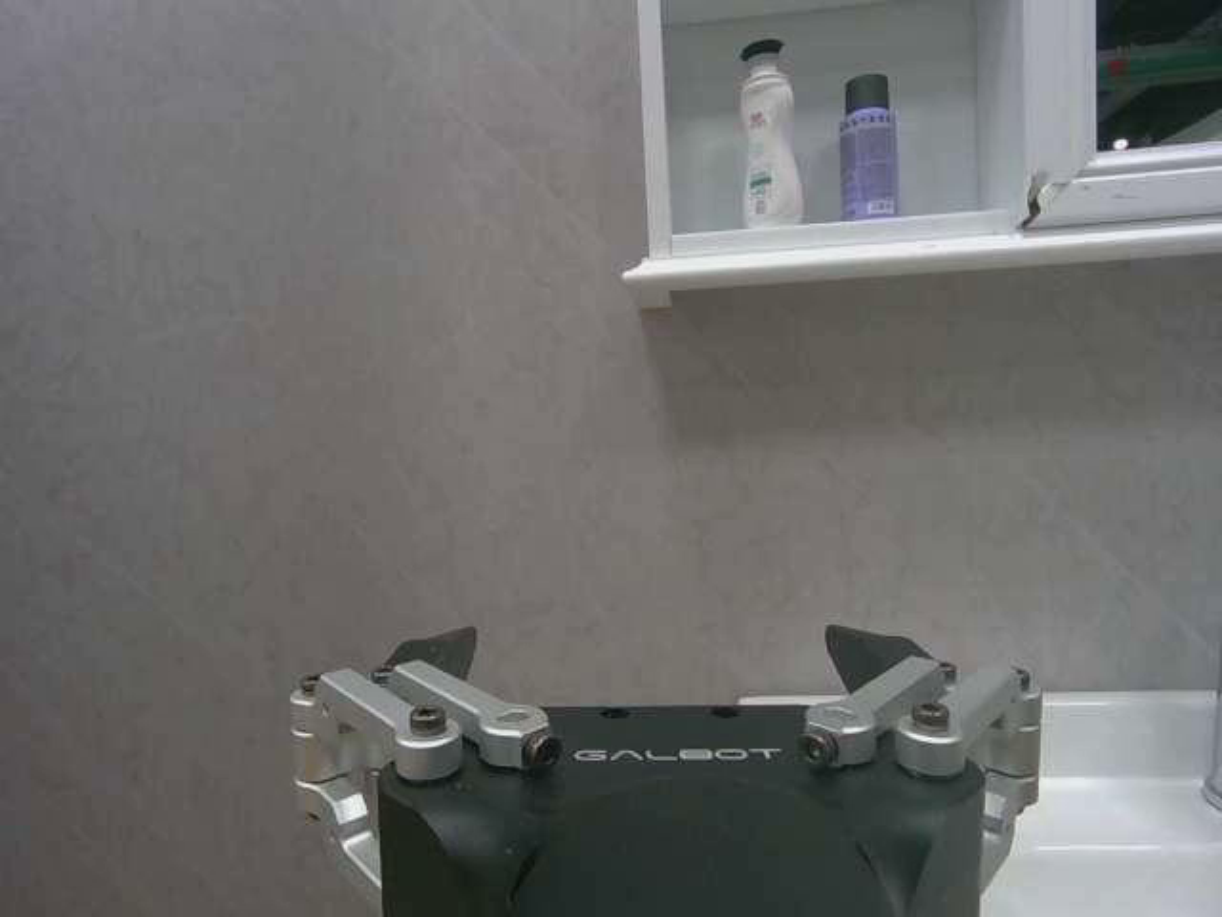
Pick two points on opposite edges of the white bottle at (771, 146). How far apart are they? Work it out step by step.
True span ≈ 14.2 cm
Edge pixels: (770, 40), (773, 224)
Apparent span = √((773 - 770)² + (224 - 40)²) = 184 px
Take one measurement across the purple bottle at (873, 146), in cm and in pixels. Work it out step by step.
True span ≈ 4.2 cm
Edge pixels: (840, 148), (895, 146)
Apparent span = √((895 - 840)² + (148 - 146)²) = 55 px
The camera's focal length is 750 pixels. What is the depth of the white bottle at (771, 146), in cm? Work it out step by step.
Distance from the camera = focal length × true span / apparent span = 750 × 14.2 / 184 = 57.9 cm
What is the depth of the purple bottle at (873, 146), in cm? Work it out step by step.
Distance from the camera = focal length × true span / apparent span = 750 × 4.2 / 55 = 57.3 cm
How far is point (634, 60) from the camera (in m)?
0.668
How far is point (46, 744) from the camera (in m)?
0.803
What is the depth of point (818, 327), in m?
0.666
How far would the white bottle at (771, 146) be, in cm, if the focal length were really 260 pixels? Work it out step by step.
Distance from the camera = focal length × true span / apparent span = 260 × 14.2 / 184 = 20.1 cm
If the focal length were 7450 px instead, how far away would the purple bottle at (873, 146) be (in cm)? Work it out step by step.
Distance from the camera = focal length × true span / apparent span = 7450 × 4.2 / 55 = 568.9 cm
